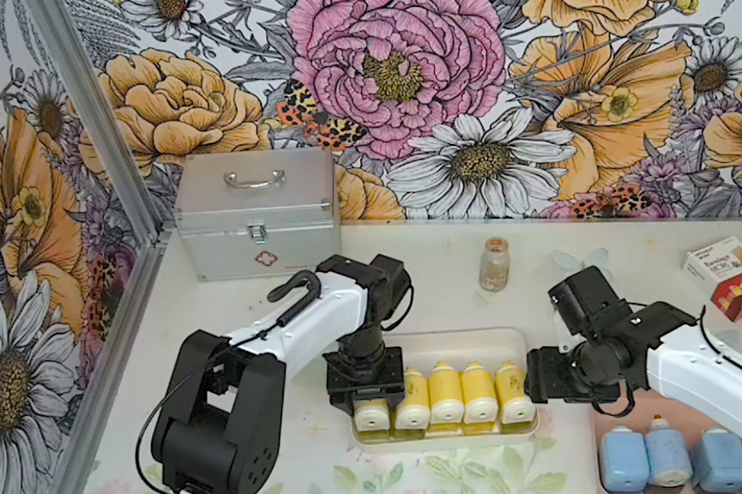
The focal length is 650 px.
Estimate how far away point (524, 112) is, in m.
1.095
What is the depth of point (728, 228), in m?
1.262
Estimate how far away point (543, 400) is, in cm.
79.4
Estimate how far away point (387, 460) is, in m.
0.936
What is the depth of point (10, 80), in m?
0.872
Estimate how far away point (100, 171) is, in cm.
111.4
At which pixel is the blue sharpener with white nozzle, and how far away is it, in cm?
(668, 459), 84.6 cm
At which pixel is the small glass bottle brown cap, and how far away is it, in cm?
(494, 274), 111.8 cm
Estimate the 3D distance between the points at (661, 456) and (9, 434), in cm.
86.3
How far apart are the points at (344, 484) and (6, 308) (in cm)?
50.7
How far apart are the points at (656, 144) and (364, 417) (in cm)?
69.2
